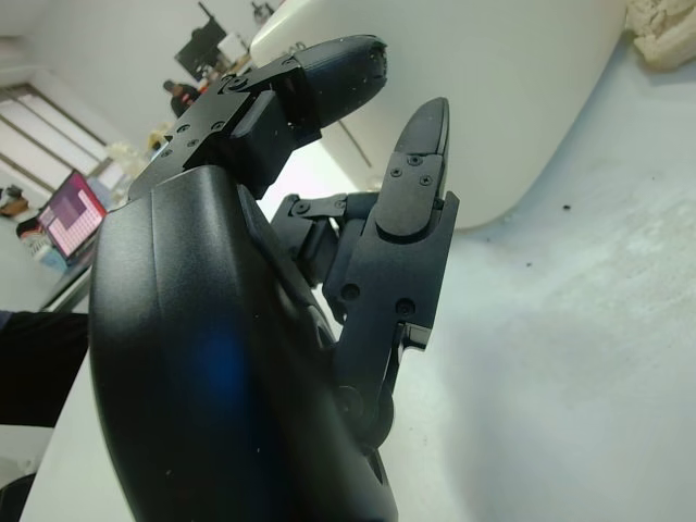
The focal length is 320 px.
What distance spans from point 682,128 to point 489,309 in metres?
0.125

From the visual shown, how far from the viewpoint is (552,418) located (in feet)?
0.394

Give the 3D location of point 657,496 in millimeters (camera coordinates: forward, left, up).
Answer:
(91, -96, -73)

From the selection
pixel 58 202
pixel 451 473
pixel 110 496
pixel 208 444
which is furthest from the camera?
pixel 58 202

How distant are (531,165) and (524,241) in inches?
1.62

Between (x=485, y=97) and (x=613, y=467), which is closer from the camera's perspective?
(x=613, y=467)

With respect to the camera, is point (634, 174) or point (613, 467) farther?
point (634, 174)

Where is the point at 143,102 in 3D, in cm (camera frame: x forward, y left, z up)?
(332.9, 203.7, 154.8)

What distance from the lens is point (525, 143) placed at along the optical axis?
0.547 ft

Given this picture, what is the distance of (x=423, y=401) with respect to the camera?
15.6 cm

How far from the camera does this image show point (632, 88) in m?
0.177

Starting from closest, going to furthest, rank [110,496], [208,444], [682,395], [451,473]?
1. [208,444]
2. [682,395]
3. [451,473]
4. [110,496]

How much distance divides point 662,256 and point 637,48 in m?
0.149

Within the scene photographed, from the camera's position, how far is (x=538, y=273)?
0.506 ft

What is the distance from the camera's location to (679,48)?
164mm

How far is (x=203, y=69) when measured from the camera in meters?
2.887

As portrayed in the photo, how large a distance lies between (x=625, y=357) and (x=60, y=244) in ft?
6.139

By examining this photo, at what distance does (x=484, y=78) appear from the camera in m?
0.150

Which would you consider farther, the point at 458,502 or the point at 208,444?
the point at 458,502

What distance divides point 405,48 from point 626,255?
0.423ft

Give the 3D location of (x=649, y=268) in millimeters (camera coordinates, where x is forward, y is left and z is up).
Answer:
(127, -124, -6)

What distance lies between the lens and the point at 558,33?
0.517 ft

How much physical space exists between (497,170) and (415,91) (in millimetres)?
60
